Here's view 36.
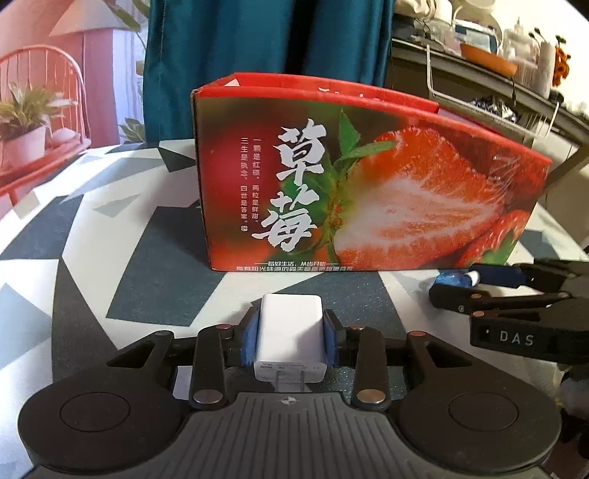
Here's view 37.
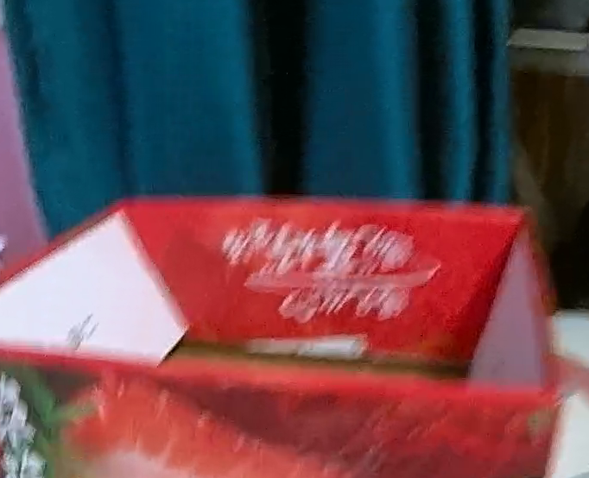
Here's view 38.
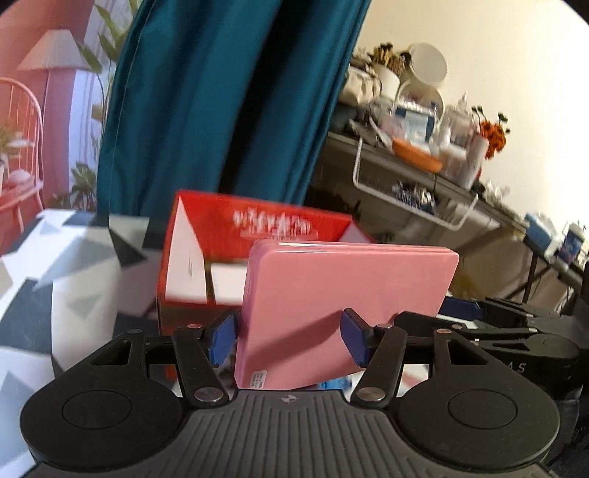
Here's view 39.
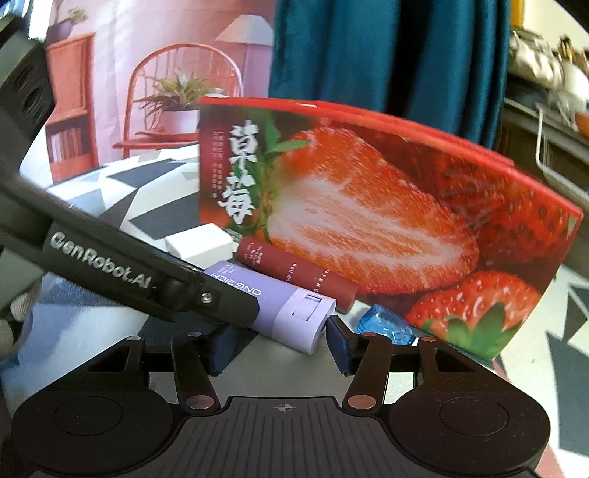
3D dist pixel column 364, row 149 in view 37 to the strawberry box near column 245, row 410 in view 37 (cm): 36.8
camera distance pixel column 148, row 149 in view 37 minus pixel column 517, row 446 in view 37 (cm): 38.4
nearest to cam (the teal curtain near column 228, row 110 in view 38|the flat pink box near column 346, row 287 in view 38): flat pink box
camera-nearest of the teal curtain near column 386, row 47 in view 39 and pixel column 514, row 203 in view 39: pixel column 514, row 203 in view 39
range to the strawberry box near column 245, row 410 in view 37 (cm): 23.9
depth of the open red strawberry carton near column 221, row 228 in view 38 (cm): 42.2
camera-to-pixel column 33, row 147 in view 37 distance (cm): 61.9
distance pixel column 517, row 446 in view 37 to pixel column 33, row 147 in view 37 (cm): 55.9
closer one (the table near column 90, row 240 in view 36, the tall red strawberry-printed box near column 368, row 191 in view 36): tall red strawberry-printed box
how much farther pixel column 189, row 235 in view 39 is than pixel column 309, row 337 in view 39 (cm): 7.5
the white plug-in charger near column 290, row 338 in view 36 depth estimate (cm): 12.5
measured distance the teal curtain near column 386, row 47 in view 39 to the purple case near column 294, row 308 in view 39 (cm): 47.3
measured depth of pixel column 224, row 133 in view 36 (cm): 14.1
